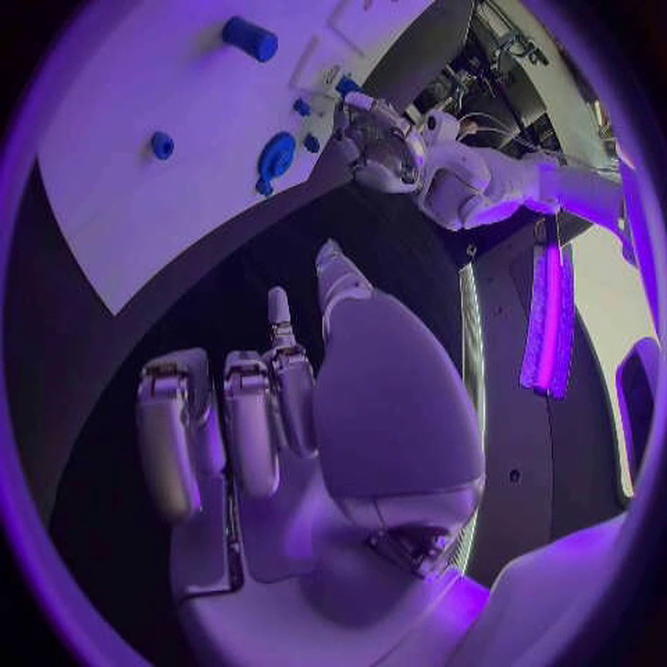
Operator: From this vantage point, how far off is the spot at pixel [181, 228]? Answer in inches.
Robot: 6.1 inches.
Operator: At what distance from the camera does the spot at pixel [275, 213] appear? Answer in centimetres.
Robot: 36.8 centimetres.
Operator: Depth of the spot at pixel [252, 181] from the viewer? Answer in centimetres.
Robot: 21.1 centimetres.
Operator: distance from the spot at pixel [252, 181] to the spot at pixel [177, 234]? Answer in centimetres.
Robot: 11.5 centimetres.
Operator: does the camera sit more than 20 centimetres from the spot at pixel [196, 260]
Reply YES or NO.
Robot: YES.
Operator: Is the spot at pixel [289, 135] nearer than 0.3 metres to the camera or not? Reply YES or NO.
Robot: YES.
